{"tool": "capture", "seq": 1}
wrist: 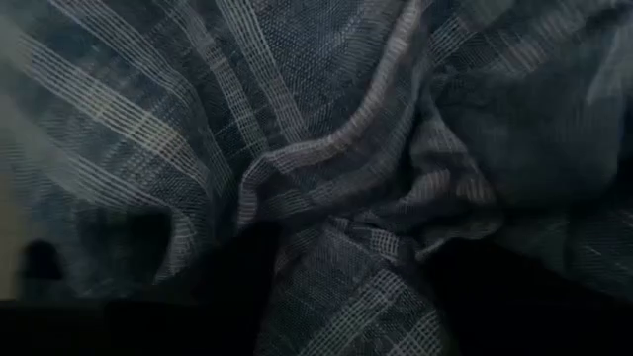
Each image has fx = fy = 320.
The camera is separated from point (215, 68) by 0.090 m.
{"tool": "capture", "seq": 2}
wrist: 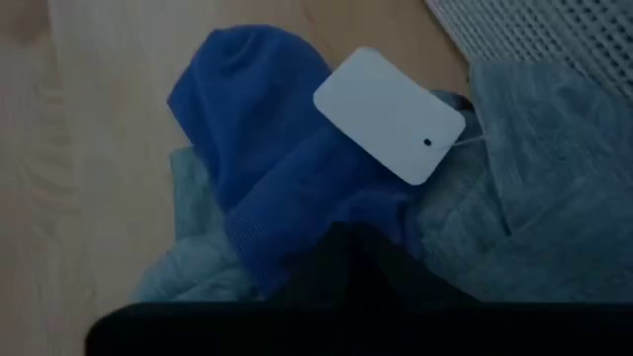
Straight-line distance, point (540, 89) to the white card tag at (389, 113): 0.057 m.
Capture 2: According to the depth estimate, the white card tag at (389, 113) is 0.118 m from the camera.
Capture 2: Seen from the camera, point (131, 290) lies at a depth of 0.135 m.
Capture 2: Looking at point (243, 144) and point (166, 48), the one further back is point (166, 48).
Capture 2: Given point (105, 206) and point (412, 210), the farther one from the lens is point (105, 206).
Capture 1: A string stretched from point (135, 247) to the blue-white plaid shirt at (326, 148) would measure 0.060 m.
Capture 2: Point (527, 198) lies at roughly 0.114 m from the camera.
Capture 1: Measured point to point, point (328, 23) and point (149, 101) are 0.051 m apart.
